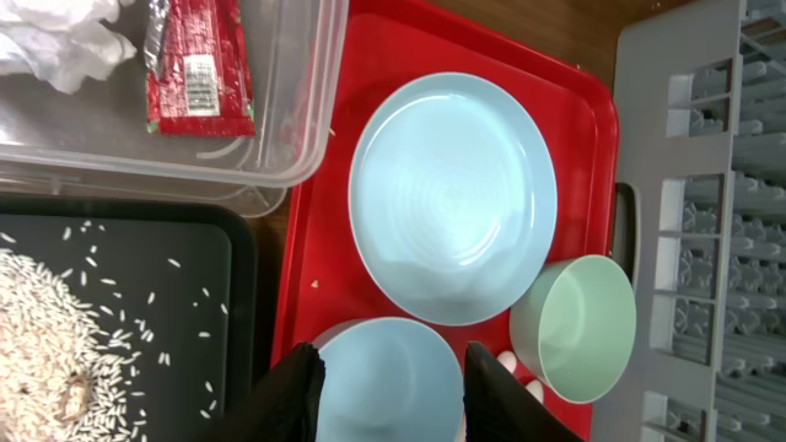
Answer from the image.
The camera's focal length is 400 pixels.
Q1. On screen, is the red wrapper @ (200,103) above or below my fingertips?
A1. Above

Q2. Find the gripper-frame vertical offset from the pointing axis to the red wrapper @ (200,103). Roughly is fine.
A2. Up 34 millimeters

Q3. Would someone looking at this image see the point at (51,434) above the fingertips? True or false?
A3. False

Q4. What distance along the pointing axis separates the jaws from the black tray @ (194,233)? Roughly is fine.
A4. 135 millimeters

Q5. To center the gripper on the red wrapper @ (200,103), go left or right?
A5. Left

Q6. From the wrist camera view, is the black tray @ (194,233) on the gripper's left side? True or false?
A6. True

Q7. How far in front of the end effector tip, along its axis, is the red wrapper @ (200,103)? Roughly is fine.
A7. 159 millimeters

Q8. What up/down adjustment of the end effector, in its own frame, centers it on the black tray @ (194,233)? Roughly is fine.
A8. Down 36 millimeters

